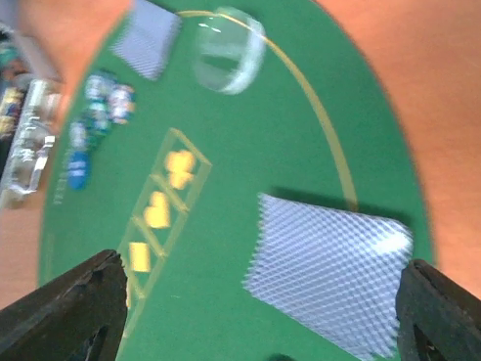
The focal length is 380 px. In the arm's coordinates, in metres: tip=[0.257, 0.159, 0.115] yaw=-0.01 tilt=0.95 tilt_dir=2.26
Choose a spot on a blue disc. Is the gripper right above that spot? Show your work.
Blue disc: pixel (78, 169)
Going straight down, the gripper lands at: (425, 245)
Offset right in the image: about -0.367 m
Offset up in the image: about 0.064 m
Image right, in the arm's axes = (cos(yaw), sin(yaw)) = (cos(-0.01), sin(-0.01)) = (1.000, -0.010)
Image up, in the arm's axes = (-sin(yaw), cos(yaw)) = (0.010, 1.000)
Move = offset right * image right + offset up * image up = -0.367 * (1.000, -0.010) + 0.064 * (0.010, 1.000) = (-0.366, 0.068) m
Goal = tip + move = (0.257, 0.159) + (-0.366, 0.068) = (-0.109, 0.227) m
Length of the move = sqrt((-0.366)^2 + 0.068^2) = 0.372 m
Lined up (within 0.02 m)? 0.372 >= 0.02, so no
